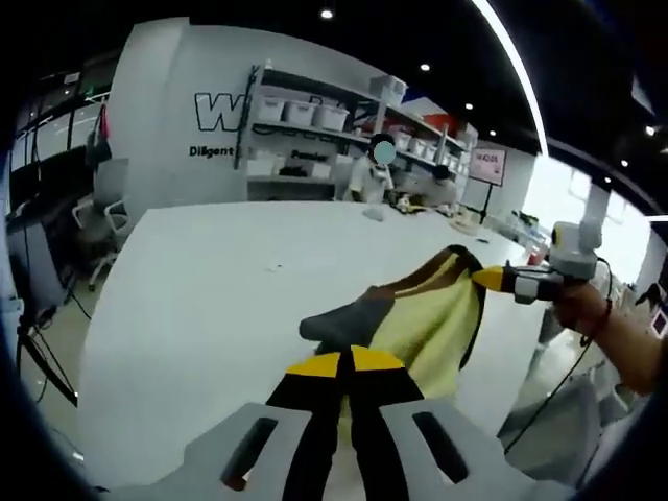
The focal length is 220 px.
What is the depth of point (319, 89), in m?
2.134
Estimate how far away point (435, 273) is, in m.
0.245
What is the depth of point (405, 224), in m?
1.135
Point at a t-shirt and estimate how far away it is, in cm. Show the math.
Location: (370, 177)
Endpoints: (350, 176), (390, 188)
Apparent size = sqrt((390 - 350)^2 + (188 - 176)^2) = 42 px
Real size ≈ 36.1 cm
Distance from the camera = focal length * real size / apparent size = 220 * 36.1 / 42 = 189.1 cm
